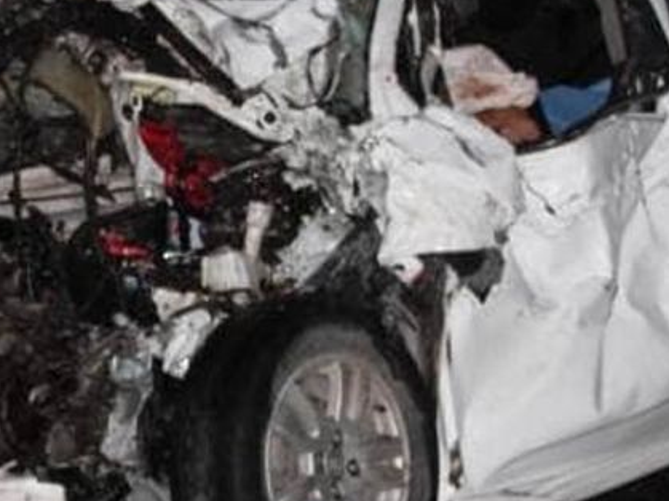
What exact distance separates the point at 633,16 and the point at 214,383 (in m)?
1.59

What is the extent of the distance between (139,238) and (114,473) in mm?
616

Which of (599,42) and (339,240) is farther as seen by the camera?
(599,42)

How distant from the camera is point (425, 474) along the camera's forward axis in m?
6.00

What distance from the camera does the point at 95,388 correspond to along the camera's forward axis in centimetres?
580

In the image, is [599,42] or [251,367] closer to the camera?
[251,367]

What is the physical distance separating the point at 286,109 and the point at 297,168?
0.14 m

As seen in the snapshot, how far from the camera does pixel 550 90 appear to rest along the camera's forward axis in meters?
6.93

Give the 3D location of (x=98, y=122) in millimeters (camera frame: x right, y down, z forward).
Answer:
(-552, -300, 6399)

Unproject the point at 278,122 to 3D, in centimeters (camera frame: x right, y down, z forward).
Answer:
(-12, -28, 596)

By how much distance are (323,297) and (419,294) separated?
0.90 feet

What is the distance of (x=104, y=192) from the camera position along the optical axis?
6.39 metres

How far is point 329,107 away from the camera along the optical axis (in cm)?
605

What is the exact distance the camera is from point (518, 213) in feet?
20.2

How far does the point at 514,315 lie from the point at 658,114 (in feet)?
2.11

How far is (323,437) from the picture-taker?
19.4 ft

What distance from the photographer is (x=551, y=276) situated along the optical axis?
6243 mm

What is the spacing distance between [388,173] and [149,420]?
0.76 m

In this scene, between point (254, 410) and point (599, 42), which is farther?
point (599, 42)

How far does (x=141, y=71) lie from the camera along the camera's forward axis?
610 cm

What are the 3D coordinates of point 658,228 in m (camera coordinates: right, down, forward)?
(0.76, -0.05, 6.46)
